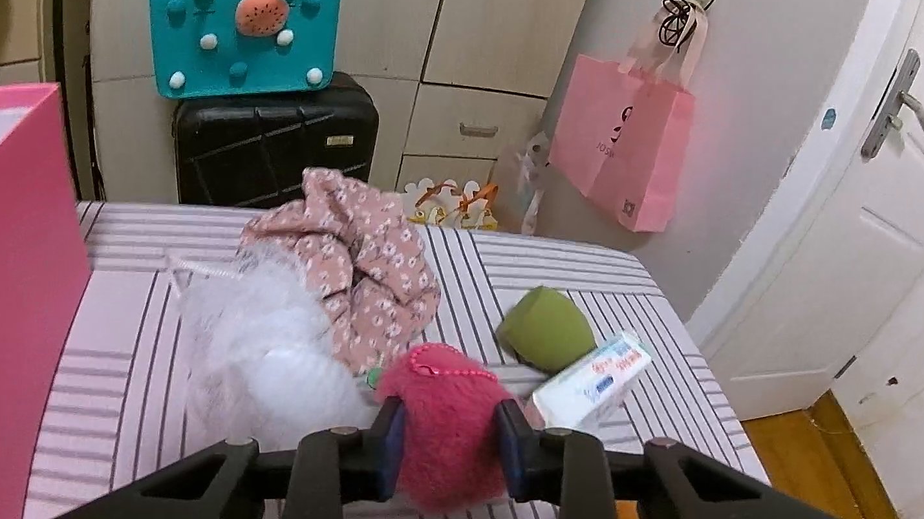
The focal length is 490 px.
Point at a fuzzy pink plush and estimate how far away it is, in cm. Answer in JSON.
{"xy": [449, 395], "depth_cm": 14.4}
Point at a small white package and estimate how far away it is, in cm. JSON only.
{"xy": [604, 375], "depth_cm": 20.6}
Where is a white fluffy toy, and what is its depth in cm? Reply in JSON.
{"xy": [266, 378], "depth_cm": 15.2}
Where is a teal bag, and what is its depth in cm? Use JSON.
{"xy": [241, 22], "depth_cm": 57.2}
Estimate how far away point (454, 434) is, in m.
0.14
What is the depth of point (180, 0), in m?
0.52
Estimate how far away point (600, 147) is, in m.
0.86
